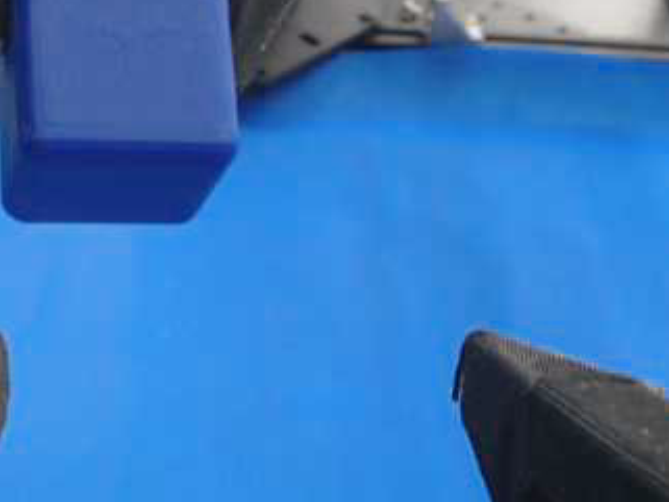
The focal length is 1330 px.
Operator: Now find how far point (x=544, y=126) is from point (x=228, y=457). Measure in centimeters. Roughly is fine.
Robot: 26 cm.
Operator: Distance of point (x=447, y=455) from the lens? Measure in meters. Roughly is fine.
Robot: 0.51 m.
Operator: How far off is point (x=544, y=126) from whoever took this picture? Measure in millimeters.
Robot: 666 mm.
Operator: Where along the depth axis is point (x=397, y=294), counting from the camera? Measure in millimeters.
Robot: 566 mm.
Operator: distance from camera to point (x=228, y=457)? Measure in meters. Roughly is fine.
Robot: 0.49 m.
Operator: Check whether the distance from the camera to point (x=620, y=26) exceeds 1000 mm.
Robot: Nope.
